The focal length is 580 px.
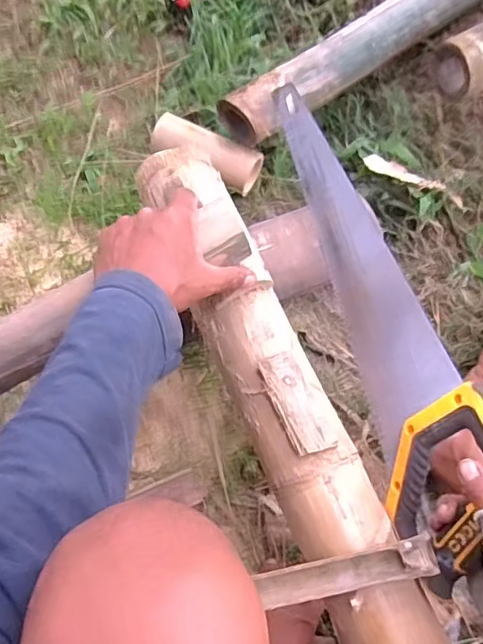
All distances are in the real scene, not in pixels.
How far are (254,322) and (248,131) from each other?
0.301 m

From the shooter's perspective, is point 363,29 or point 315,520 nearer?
point 315,520

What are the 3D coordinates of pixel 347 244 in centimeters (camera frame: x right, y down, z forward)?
(11.3, -8.1, 62.4)

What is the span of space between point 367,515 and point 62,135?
680 millimetres

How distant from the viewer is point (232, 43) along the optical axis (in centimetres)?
88.7

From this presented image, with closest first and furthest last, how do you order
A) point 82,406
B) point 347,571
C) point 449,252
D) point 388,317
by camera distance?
point 82,406 → point 347,571 → point 388,317 → point 449,252

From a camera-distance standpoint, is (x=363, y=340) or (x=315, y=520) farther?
(x=363, y=340)

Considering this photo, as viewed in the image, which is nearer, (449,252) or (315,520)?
(315,520)

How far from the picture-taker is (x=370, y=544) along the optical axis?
498mm

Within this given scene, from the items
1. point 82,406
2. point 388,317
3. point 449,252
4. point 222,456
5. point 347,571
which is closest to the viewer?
point 82,406

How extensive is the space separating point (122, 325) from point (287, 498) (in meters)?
0.234

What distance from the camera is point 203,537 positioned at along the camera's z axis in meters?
0.242

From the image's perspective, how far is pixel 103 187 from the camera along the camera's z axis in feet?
2.660

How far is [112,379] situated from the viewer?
0.388 meters

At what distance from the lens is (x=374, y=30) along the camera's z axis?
778 millimetres

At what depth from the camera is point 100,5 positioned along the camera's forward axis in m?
0.944

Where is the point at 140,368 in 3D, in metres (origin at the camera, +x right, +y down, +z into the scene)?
(-0.076, 0.036, 0.428)

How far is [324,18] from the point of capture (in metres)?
0.912

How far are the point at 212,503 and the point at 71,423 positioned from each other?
0.341 metres

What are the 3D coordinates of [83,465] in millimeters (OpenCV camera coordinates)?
(-96, 87, 341)

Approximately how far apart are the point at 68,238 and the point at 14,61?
1.088 feet

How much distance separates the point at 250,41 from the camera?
2.901 ft

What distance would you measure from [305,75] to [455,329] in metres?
0.378
